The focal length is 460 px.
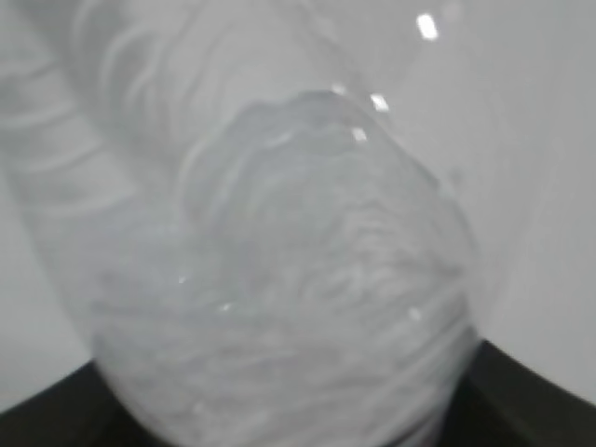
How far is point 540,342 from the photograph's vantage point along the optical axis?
0.932 feet

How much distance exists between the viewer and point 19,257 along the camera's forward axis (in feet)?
1.02

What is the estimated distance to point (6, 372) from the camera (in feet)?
0.91

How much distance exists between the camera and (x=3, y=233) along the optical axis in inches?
11.98

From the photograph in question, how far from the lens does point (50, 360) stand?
303mm

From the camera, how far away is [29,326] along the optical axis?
302mm

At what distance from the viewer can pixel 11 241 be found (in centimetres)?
31.0

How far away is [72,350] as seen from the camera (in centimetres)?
31.8
